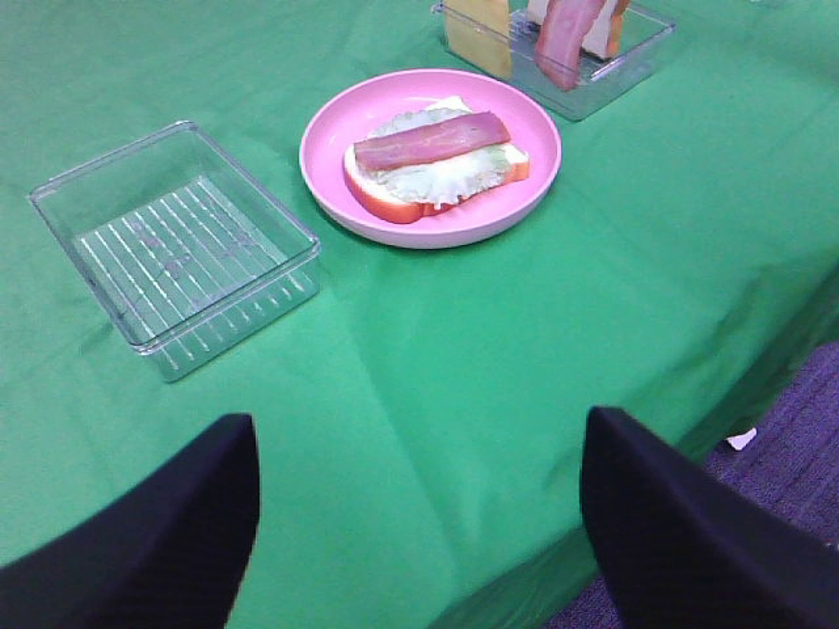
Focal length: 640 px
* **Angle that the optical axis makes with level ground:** 52 deg
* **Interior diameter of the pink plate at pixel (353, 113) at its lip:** 0.19 m
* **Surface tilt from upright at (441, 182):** 80 deg
